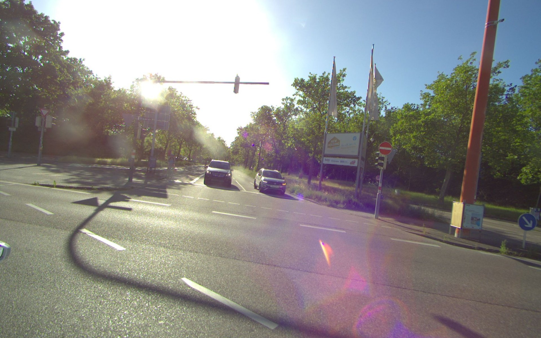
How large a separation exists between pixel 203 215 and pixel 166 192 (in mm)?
4962

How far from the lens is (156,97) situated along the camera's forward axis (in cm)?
3677

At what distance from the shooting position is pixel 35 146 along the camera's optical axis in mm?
28820

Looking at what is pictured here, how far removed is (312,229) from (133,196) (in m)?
6.60

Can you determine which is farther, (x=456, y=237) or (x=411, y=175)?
(x=411, y=175)

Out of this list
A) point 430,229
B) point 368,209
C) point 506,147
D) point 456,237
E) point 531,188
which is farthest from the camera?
point 531,188

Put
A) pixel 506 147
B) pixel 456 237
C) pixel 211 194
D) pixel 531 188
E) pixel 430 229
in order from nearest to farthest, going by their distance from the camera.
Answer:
1. pixel 456 237
2. pixel 430 229
3. pixel 211 194
4. pixel 506 147
5. pixel 531 188

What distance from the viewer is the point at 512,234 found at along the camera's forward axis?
44.9 feet

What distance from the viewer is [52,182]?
37.1ft

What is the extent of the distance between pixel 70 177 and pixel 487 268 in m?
17.0

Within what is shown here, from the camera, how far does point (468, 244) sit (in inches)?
362

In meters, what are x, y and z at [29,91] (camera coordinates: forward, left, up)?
(23.91, 20.81, 7.08)

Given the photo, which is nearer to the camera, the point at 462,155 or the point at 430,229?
the point at 430,229

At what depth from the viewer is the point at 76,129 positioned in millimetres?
35114

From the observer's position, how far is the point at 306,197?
18352 mm

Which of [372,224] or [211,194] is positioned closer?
[372,224]

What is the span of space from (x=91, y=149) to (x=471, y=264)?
132 feet

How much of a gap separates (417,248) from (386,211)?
8.35 meters

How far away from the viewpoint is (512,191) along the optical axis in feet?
122

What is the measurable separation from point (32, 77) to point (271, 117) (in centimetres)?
2510

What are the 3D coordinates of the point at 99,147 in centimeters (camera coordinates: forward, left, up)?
(3812, 2361, 382)

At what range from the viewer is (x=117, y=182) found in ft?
45.4

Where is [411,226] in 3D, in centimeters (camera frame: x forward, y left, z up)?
(1209, -607, -207)
